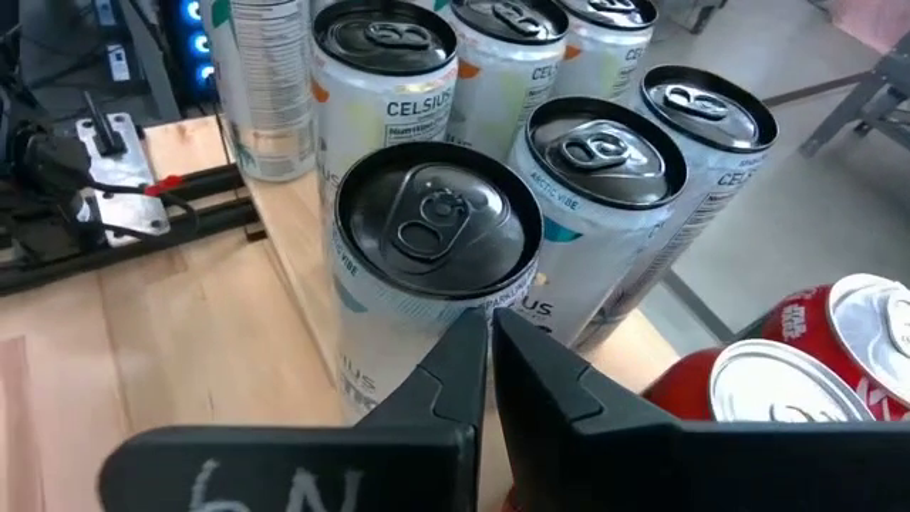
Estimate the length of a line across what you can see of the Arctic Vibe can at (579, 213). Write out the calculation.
Physical size ≈ 5.1 cm
Edge pixels: (510, 161), (636, 255)
Size in the image = √((636 − 510)² + (255 − 161)²) = 157 px
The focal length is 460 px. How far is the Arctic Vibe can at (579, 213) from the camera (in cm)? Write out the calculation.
Depth = focal length × physical size / size in the image = 460 × 5.1 / 157 = 14.9 cm
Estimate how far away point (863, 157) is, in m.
2.391
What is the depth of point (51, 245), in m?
0.387
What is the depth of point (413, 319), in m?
0.114
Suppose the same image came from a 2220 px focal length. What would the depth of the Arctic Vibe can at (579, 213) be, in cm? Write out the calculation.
Depth = focal length × physical size / size in the image = 2220 × 5.1 / 157 = 72.1 cm
